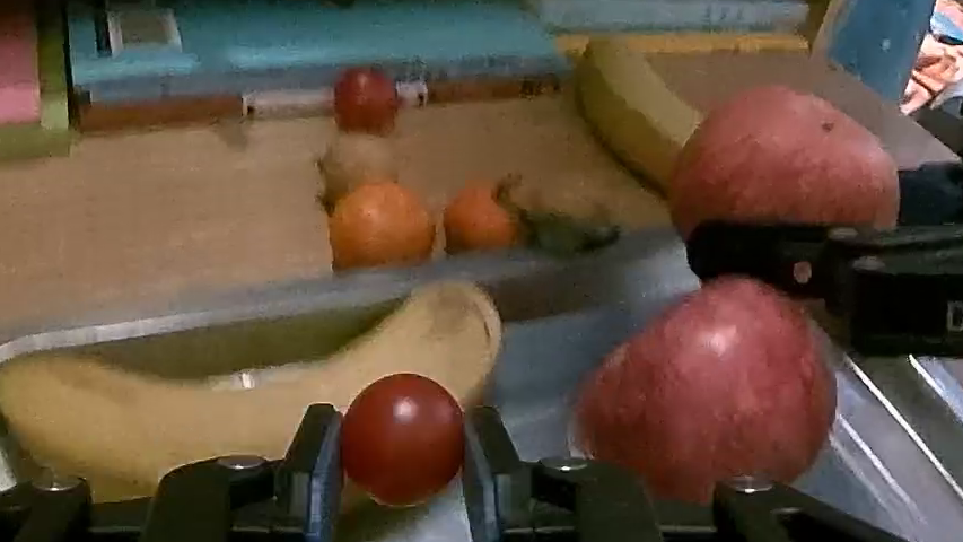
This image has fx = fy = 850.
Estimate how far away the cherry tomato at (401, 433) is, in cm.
15.5
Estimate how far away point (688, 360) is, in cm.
16.3
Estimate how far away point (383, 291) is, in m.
0.24
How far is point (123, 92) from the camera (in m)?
0.30
